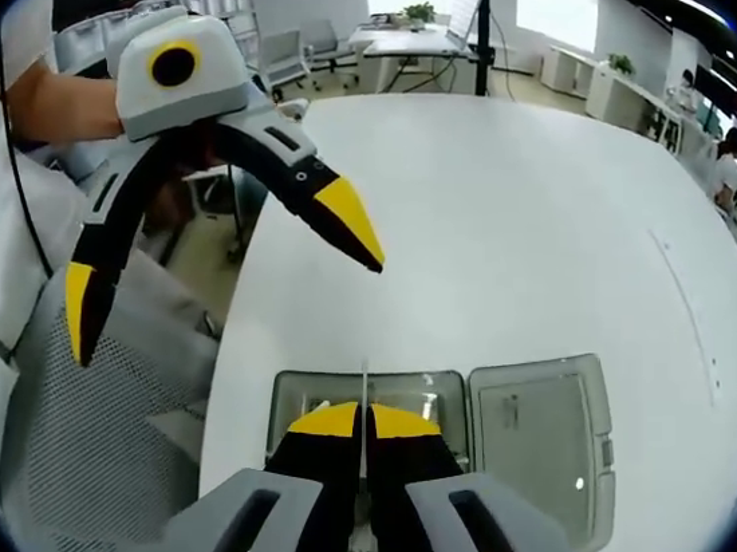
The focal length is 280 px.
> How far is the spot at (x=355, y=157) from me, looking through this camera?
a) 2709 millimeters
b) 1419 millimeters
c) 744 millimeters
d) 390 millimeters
d
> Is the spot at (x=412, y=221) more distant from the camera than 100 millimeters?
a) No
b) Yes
b
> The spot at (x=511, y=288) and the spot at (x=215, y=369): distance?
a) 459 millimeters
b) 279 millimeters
b
